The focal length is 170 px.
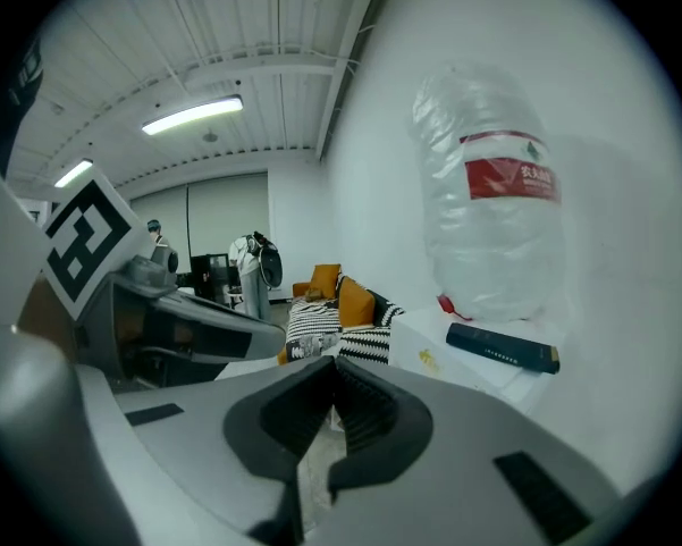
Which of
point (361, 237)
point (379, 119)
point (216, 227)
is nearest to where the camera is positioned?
point (379, 119)

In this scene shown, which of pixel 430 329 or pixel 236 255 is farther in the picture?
pixel 236 255

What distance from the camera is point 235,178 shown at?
2686mm

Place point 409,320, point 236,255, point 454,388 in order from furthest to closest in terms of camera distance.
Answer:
point 236,255
point 409,320
point 454,388

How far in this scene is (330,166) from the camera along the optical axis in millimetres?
2378

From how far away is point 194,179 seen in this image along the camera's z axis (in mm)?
2397

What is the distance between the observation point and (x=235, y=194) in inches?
107.56

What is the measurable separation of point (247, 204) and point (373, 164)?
263.6 centimetres

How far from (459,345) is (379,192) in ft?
3.514

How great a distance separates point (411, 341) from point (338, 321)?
3.735 feet

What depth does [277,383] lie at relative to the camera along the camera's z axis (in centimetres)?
6.6

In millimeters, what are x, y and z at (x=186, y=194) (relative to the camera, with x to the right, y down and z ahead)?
(-3002, -1536, 2503)

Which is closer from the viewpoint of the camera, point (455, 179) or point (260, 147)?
point (455, 179)

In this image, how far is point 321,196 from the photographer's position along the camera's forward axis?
288.2cm

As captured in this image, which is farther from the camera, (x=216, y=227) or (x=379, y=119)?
(x=216, y=227)

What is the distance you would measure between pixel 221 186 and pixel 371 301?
3426mm

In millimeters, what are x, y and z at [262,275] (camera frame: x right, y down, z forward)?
(-899, 26, 1873)

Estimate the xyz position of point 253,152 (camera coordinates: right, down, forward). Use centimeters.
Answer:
(-156.7, -217.5, 253.3)

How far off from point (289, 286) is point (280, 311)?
1.640 feet

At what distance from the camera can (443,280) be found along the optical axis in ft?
0.989

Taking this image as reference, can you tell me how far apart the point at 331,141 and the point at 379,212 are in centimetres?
192.4

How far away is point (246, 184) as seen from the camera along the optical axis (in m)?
2.749

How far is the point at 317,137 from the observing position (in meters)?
2.396
